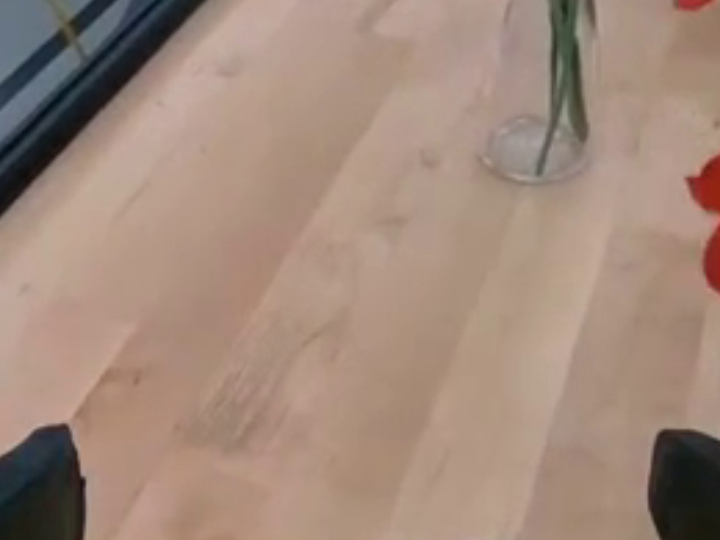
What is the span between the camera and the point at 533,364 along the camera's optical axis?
390 mm

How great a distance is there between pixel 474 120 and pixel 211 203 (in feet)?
0.513

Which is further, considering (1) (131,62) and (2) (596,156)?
(1) (131,62)

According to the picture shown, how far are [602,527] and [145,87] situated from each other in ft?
1.251

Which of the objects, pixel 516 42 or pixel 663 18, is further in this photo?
pixel 663 18

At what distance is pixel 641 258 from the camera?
433mm

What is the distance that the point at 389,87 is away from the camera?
0.546m

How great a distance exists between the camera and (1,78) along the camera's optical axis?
91.17 inches

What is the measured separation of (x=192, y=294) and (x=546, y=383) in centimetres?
17.0

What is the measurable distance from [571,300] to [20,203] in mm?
295

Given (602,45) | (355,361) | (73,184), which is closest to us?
(355,361)

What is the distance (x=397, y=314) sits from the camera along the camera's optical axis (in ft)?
1.361

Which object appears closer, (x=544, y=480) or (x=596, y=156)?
(x=544, y=480)

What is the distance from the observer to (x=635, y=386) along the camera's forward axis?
0.380 metres

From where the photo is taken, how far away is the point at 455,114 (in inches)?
20.60

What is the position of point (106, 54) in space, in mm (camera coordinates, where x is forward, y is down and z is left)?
(562, -135, 160)

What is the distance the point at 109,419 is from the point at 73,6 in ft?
8.084

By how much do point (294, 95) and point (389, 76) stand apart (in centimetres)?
5.9

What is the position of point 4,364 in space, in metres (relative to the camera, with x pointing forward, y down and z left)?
(0.401, 0.043, 0.165)

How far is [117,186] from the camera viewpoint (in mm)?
491

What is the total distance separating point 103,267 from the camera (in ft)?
1.459

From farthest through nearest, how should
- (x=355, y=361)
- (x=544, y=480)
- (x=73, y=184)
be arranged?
(x=73, y=184)
(x=355, y=361)
(x=544, y=480)

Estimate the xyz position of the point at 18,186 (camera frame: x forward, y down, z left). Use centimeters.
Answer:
(48.8, -4.6, 19.0)
